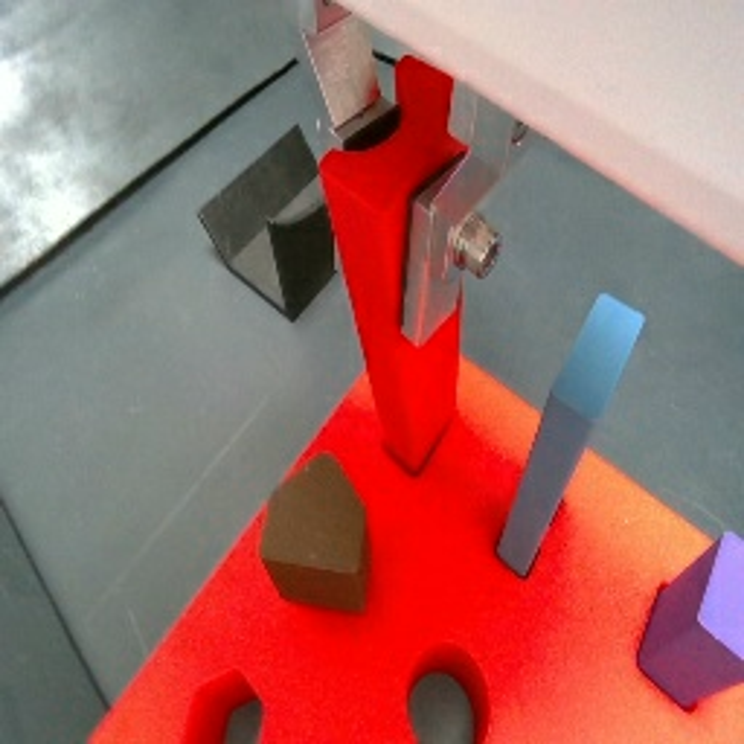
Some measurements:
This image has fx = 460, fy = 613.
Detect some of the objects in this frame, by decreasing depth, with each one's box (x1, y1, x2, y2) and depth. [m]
black plastic holder: [198, 128, 334, 320]; 0.309 m
red board with holes: [93, 363, 744, 744]; 0.198 m
brown block: [259, 453, 369, 613]; 0.174 m
purple block: [639, 532, 744, 709]; 0.160 m
blue block: [497, 294, 645, 575]; 0.141 m

